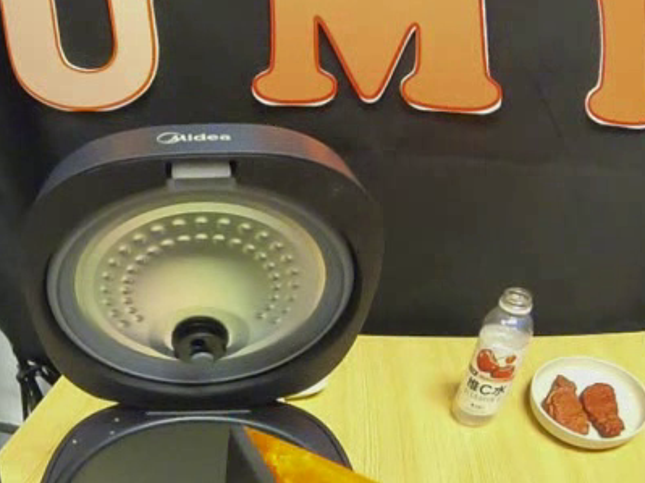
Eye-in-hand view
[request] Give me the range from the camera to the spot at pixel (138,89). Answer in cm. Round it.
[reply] 74 cm
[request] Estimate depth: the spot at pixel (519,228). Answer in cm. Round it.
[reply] 79 cm
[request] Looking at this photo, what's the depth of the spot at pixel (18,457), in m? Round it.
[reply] 0.51 m
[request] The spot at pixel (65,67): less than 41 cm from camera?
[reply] No
